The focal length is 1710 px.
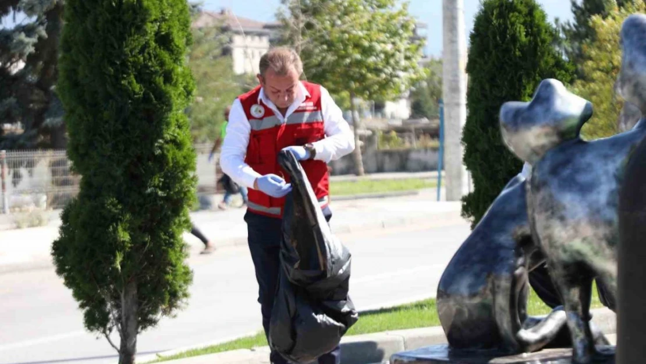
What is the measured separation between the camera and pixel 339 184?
5408 cm

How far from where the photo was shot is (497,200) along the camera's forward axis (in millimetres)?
5483

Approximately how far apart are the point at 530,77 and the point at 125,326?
3559 mm

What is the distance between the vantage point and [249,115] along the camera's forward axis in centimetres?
828

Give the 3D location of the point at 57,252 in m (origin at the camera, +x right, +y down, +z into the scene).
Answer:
(-1.71, 0.45, 10.99)

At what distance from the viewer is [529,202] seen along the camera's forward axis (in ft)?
15.8

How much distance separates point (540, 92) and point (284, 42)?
46189 millimetres

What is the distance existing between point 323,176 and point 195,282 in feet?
36.3

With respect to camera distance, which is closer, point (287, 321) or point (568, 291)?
point (568, 291)

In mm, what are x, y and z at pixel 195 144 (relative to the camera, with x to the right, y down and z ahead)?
(-3589, -1068, 48146)

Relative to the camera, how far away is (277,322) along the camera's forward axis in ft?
24.7

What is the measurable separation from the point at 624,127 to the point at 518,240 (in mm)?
3550

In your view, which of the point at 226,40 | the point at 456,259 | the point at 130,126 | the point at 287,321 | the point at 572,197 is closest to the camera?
the point at 572,197

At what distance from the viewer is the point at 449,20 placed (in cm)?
3199

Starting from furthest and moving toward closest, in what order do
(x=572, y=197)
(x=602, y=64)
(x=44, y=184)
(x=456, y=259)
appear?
(x=44, y=184) → (x=602, y=64) → (x=456, y=259) → (x=572, y=197)

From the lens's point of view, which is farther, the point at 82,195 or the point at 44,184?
the point at 44,184

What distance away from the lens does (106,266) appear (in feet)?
34.5

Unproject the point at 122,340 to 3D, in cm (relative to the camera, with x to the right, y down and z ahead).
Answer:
(-127, 101, 1082)

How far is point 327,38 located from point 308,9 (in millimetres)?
2171

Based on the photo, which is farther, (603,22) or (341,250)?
(603,22)

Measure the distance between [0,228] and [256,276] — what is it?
2260 centimetres

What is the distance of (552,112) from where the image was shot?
15.7 ft

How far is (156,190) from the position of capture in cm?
1060
